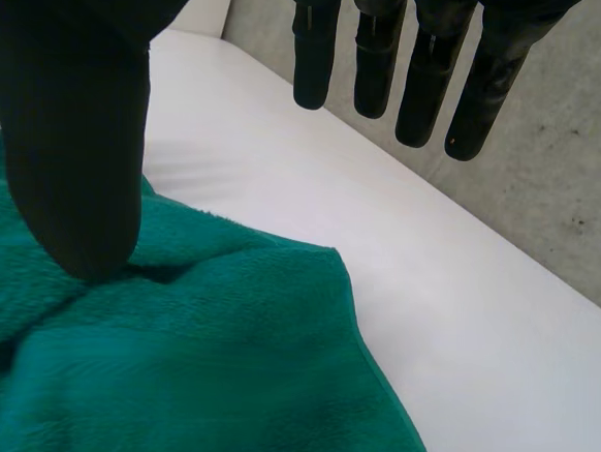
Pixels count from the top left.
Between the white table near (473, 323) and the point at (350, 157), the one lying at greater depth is the point at (350, 157).
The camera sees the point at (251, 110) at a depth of 62.4 cm.
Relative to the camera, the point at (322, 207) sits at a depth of 46.8 cm.
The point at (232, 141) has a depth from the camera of 51.8 cm.
